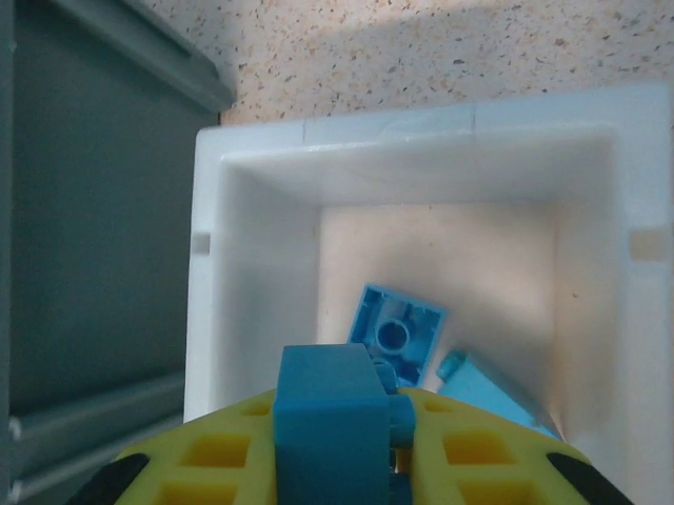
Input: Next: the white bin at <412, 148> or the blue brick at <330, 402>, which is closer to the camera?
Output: The blue brick.
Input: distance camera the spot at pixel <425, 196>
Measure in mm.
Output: About 161 millimetres.
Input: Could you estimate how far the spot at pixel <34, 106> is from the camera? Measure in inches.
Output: About 4.5 inches.
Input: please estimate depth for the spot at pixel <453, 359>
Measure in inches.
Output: About 5.8 inches.
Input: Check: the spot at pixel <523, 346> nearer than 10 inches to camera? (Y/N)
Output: Y.
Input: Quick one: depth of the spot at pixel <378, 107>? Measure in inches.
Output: About 7.4 inches.
